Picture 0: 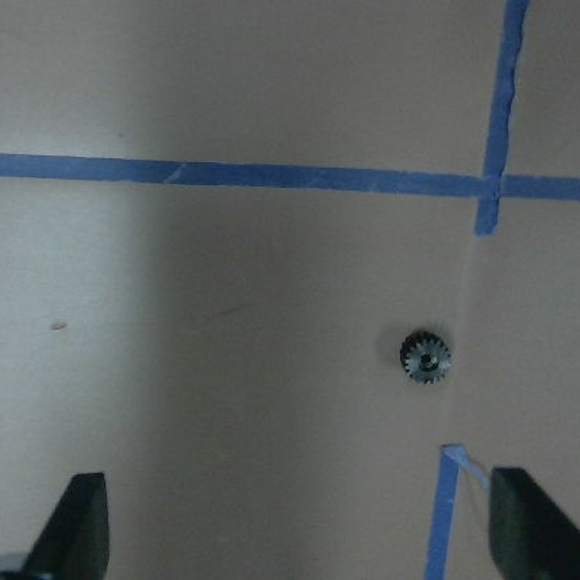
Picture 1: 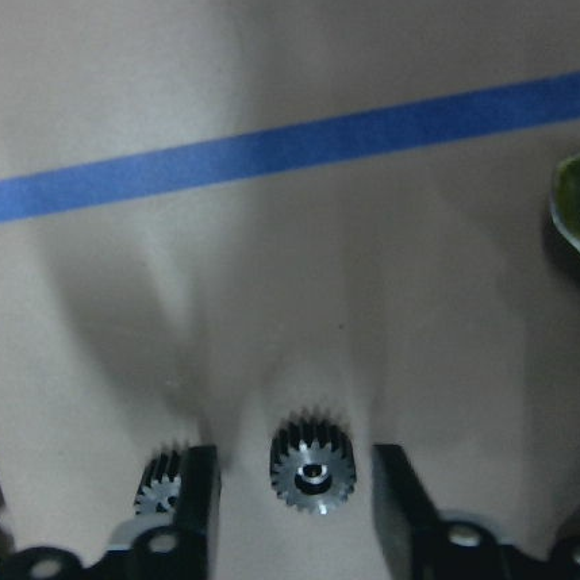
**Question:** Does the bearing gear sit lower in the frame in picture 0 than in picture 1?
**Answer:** no

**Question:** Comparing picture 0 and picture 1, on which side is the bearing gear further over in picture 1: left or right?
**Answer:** left

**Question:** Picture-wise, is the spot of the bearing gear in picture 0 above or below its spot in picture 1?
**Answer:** above

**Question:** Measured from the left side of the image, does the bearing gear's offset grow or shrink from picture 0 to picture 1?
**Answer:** shrink

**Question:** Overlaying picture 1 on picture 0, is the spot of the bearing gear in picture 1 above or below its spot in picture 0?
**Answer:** below

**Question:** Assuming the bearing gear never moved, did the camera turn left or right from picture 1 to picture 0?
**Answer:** left

